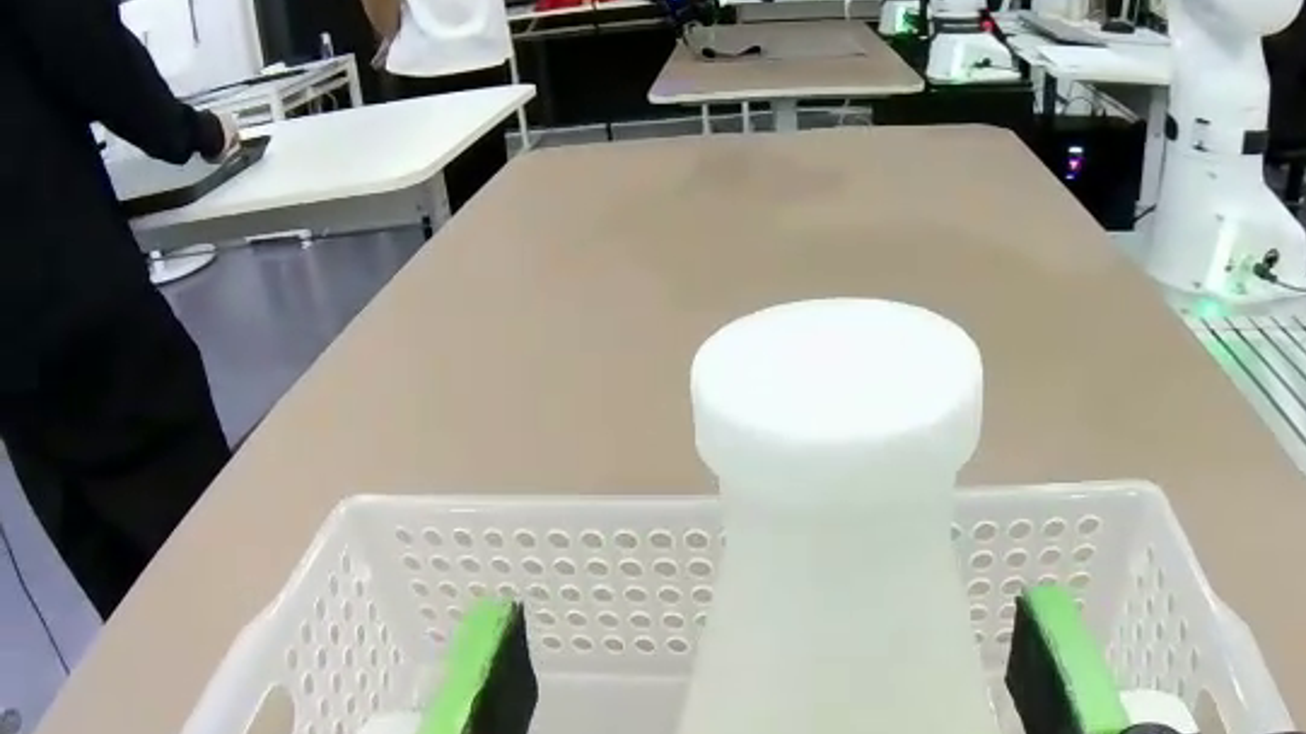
(1) What's the actual width across the white cap seen at (834, 397) in inches?
Solution: 1.9 in
